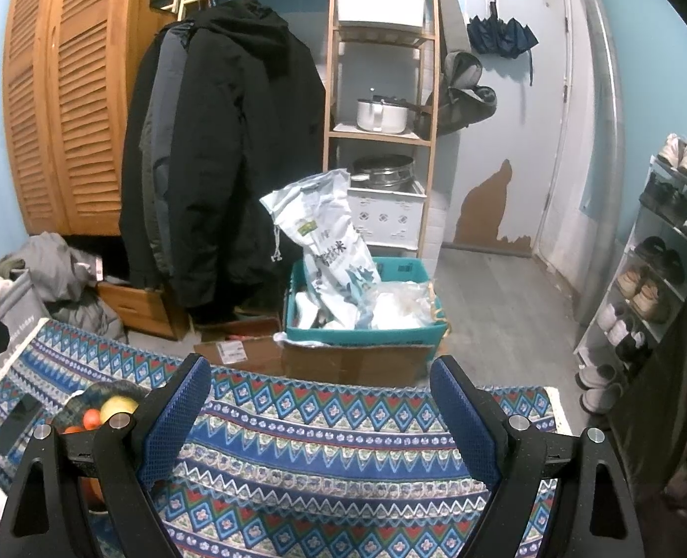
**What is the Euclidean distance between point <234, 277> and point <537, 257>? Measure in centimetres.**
Approx. 178.2 cm.

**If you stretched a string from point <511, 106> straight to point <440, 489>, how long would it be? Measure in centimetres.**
Approx. 168.4 cm.

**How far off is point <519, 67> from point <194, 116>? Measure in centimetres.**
Approx. 158.1 cm.

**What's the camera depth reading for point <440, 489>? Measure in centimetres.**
Approx. 33.7 cm.

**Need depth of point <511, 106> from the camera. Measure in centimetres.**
Approx. 124.9 cm.

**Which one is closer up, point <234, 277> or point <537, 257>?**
Point <234, 277>.

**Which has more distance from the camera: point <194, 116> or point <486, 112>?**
Point <486, 112>.

